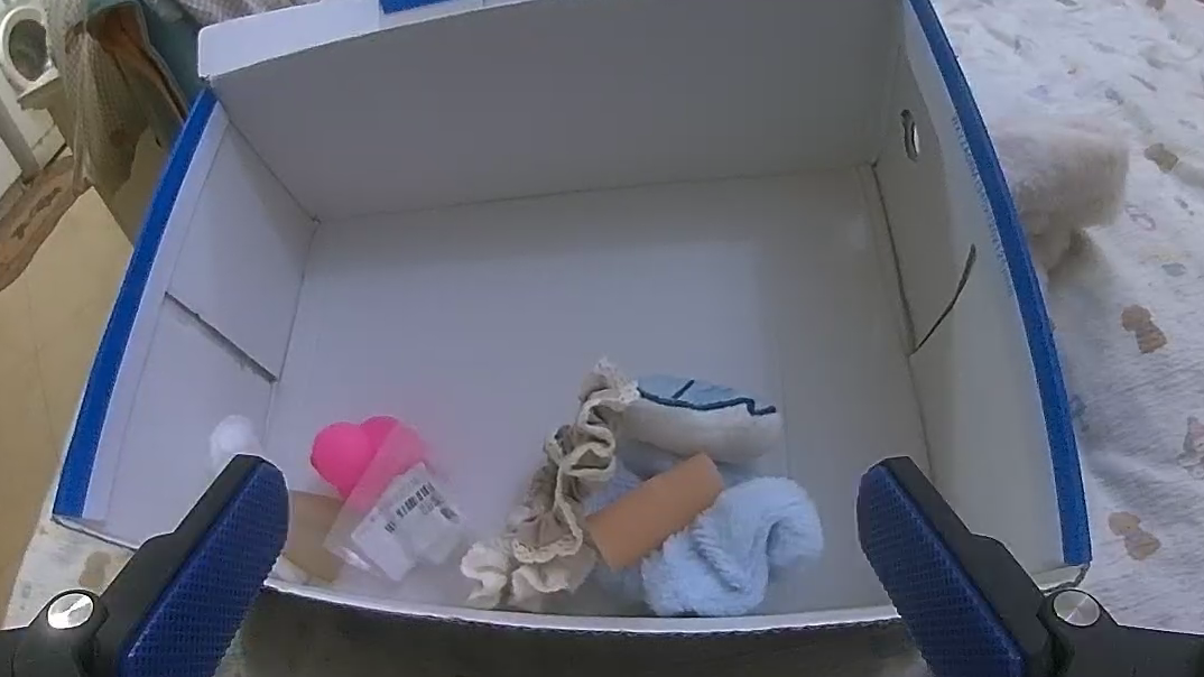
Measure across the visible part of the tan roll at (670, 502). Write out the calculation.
Actual size ≈ 5.1 cm
Edge pixels: (596, 550), (719, 472)
Size in the image = sqrt((719 - 596)^2 + (550 - 472)^2) = 146 px
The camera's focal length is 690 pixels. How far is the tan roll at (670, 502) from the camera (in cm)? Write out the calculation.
Depth = focal length * actual size / size in the image = 690 * 5.1 / 146 = 24.1 cm
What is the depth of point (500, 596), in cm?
22.9
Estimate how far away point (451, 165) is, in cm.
35.3
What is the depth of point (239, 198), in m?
0.326
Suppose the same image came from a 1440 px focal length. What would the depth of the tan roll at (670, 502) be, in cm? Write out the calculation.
Depth = focal length * actual size / size in the image = 1440 * 5.1 / 146 = 50.3 cm
